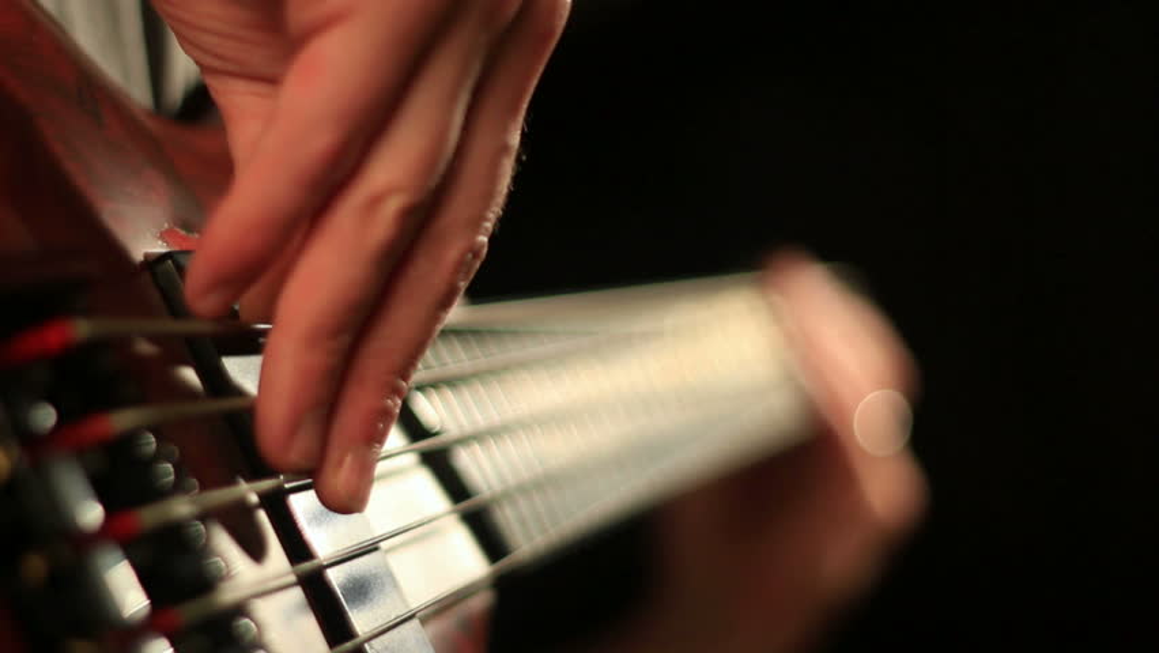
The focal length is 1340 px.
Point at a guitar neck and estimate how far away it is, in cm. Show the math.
Position in the image: (606, 402)
Edge pixels: (412, 437), (793, 366)
Apparent size = sqrt((793 - 412)**2 + (437 - 366)**2) = 388 px
True size ~ 20.0 cm
Depth = focal length * true size / apparent size = 1340 * 20.0 / 388 = 69.1 cm
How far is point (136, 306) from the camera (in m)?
0.392
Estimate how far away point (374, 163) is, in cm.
36.9
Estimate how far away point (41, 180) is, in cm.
39.0
